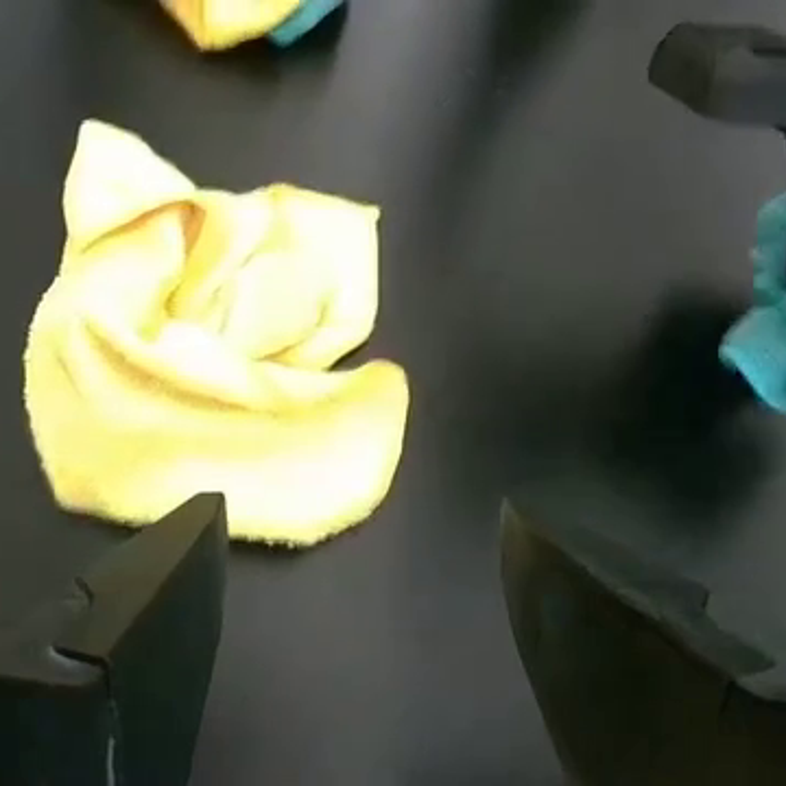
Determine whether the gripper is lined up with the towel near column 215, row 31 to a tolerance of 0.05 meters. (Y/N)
N
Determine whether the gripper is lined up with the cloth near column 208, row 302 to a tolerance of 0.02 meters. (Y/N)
N
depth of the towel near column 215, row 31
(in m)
0.355 meters
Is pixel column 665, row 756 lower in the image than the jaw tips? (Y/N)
Y
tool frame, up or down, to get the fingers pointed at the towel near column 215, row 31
up
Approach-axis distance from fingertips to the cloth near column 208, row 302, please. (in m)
0.179 meters
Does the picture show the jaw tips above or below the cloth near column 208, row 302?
below
